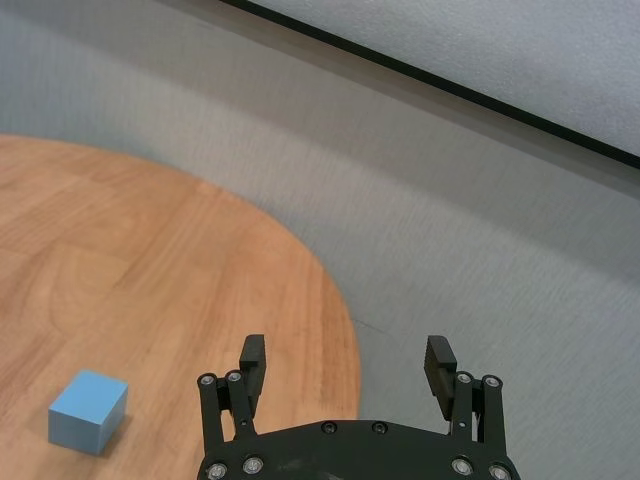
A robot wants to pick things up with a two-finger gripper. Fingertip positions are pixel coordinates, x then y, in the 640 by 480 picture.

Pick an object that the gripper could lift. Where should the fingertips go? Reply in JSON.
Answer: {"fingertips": [[45, 407], [132, 433]]}

